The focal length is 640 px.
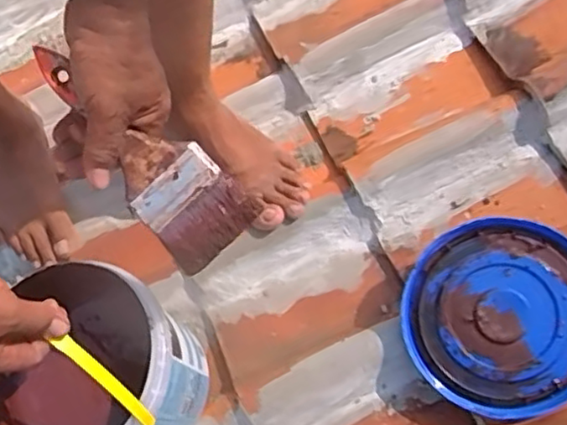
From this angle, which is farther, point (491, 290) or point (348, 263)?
point (348, 263)

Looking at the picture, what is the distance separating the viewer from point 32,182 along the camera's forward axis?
2.789ft

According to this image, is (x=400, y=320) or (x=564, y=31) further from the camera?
(x=564, y=31)

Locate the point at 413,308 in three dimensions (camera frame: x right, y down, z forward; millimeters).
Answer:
(145, 107, 717)

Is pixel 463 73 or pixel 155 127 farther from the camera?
pixel 463 73

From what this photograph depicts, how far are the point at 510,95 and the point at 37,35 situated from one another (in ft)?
2.37

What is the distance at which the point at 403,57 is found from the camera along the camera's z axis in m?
0.86

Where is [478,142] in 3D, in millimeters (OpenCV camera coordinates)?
(234, -83, 784)

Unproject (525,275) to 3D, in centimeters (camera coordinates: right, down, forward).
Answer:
(25.9, 6.7, 69.5)

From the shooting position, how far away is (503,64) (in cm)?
81.1

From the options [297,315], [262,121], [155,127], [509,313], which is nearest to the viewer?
[155,127]

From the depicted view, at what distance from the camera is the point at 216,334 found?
2.623 ft

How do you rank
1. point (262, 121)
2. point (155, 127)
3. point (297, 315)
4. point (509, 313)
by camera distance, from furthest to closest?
point (262, 121) → point (297, 315) → point (509, 313) → point (155, 127)

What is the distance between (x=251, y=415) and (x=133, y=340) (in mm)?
161

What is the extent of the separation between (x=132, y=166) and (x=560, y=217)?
19.64 inches

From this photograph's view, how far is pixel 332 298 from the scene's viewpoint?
78.8 centimetres

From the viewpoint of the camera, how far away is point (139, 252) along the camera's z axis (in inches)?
35.00

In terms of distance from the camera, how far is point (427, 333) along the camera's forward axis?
0.71 m

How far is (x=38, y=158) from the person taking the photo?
856mm

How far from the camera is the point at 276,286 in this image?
806 millimetres

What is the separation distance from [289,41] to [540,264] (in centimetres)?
45.2

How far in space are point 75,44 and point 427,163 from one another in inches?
18.27

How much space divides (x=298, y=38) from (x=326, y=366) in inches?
17.87
